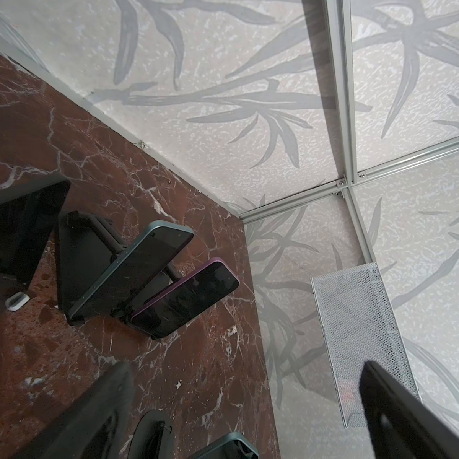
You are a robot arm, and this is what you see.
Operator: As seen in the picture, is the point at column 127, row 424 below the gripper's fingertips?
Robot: yes
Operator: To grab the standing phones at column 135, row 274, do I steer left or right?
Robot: left
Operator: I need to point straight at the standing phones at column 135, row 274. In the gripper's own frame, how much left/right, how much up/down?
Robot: left by 0.122 m / down by 0.086 m
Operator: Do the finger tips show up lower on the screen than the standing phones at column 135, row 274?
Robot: yes
